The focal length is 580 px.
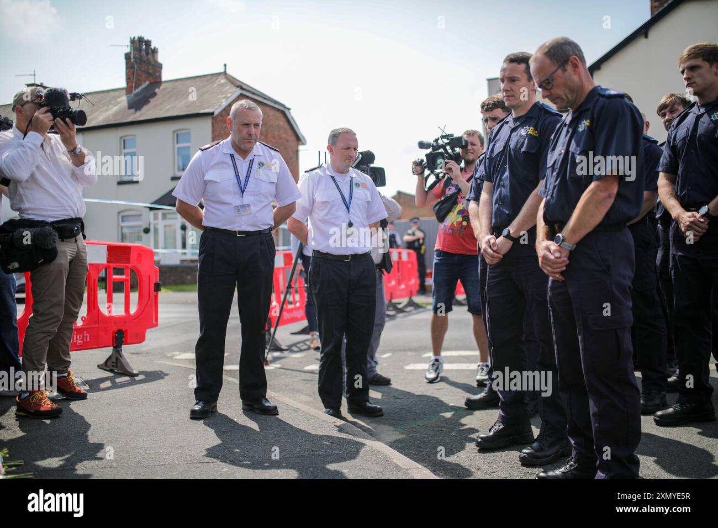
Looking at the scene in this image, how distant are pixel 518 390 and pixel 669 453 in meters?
0.97

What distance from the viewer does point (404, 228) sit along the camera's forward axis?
25547mm

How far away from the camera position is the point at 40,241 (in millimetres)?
4043

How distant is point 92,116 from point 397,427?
30.4 meters

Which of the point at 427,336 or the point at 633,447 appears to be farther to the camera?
the point at 427,336

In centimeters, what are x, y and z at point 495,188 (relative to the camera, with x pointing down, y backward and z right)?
(-51, -390, 91)

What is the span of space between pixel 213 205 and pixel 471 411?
106 inches

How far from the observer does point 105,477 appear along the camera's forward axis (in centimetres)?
303

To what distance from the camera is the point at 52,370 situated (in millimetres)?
4617

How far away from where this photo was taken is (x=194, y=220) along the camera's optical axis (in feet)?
15.0

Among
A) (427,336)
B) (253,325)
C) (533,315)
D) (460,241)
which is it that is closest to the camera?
(533,315)

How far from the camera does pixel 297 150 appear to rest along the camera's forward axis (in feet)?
110

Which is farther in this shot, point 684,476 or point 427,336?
point 427,336

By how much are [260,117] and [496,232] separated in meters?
2.07

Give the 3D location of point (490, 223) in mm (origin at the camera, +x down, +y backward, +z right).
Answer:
(-274, -3975, 900)

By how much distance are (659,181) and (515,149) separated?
1.60 m

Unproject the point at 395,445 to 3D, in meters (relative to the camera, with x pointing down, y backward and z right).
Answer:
(1.25, -3.99, 0.25)

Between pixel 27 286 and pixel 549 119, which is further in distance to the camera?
pixel 27 286

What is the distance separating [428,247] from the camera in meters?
23.5

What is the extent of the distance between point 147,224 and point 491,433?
84.8 feet

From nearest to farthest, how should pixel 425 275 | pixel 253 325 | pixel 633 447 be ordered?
pixel 633 447 < pixel 253 325 < pixel 425 275

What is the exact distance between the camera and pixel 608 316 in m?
2.82

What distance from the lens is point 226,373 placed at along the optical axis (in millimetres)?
6211
